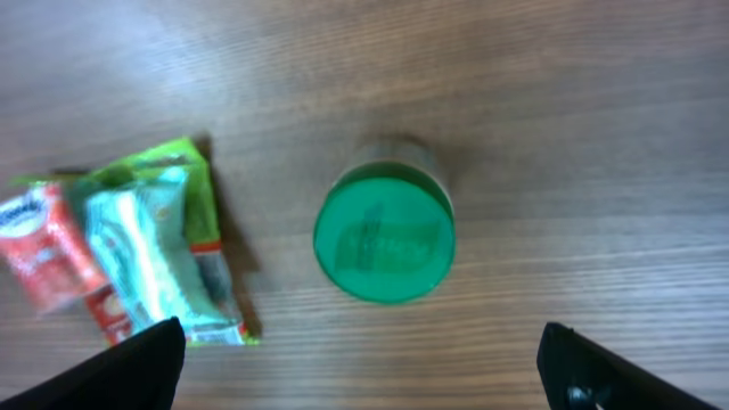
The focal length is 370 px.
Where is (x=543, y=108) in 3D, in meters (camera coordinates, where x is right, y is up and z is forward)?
(0.106, 0.055, 0.214)

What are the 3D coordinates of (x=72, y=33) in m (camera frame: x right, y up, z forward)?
(-0.188, 0.111, 0.238)

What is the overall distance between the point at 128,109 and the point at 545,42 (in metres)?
0.267

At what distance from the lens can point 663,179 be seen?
0.718 feet

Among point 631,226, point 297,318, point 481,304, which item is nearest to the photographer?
point 631,226

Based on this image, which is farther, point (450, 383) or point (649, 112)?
point (450, 383)

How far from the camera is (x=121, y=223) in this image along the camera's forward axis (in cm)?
23.5

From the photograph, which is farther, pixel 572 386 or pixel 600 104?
pixel 600 104

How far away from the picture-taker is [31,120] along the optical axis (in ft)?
0.873

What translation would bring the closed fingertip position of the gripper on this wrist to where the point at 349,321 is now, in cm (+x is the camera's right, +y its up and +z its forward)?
(-0.9, -5.8, 19.8)

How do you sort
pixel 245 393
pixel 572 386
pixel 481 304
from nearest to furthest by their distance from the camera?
1. pixel 572 386
2. pixel 481 304
3. pixel 245 393

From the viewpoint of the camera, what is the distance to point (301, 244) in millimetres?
272

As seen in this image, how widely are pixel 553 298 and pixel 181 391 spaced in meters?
0.342

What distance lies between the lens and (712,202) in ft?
0.720

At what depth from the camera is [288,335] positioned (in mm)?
307

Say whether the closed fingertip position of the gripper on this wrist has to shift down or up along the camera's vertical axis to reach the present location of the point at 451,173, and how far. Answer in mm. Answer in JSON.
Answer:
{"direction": "up", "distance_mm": 54}

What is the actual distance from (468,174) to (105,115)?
0.252 metres

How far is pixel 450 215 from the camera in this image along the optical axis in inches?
6.31

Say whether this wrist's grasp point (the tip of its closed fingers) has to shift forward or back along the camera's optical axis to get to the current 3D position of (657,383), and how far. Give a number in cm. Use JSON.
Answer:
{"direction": "back", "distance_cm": 3.1}

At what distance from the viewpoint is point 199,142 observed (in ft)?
0.830

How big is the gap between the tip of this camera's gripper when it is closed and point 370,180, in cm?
7.5

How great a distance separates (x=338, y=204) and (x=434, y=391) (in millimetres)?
225

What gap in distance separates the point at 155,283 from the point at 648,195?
317 millimetres

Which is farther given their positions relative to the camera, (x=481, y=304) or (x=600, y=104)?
(x=481, y=304)

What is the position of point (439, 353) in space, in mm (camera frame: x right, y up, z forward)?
(62, -118, 291)

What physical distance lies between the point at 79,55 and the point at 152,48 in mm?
54

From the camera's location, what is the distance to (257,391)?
33.8 centimetres
